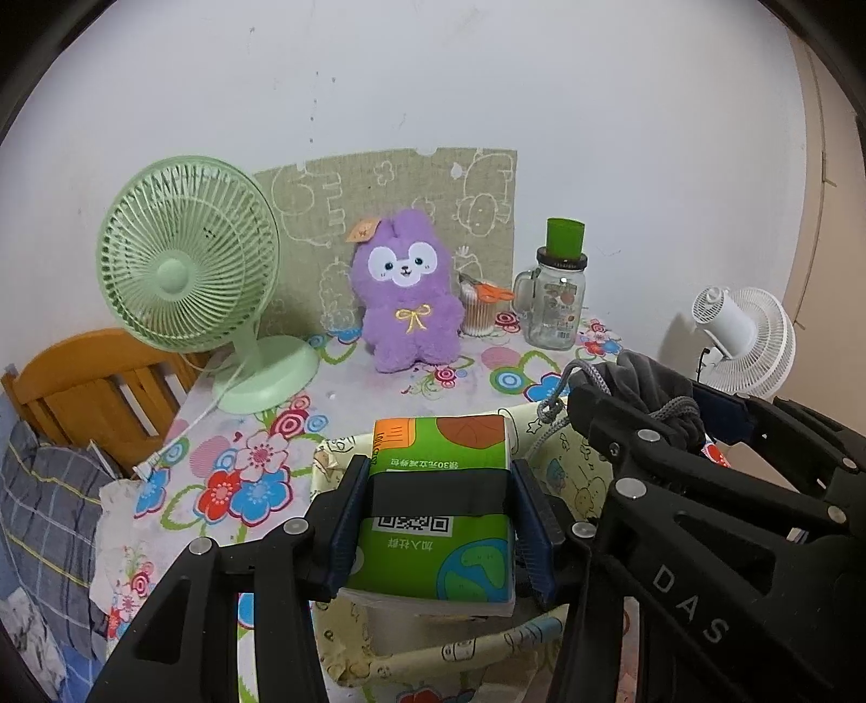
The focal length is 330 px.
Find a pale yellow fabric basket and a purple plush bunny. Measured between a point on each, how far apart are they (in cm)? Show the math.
Pale yellow fabric basket: at (471, 655), depth ≈ 10.8 cm
Purple plush bunny: at (409, 295), depth ≈ 40.8 cm
Gap in the image plane ≈ 23.1 cm
Depth gap = 40.8 - 10.8 = 30.0 cm
Total distance = √(gap in the image plane² + depth gap²) = √(23.1² + 30.0²) = 37.9 cm
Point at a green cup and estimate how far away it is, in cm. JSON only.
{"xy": [565, 239], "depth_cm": 38.3}
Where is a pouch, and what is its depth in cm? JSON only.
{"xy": [650, 395], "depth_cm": 11.8}
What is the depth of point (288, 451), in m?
0.337
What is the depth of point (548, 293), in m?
0.426
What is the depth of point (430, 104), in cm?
35.4
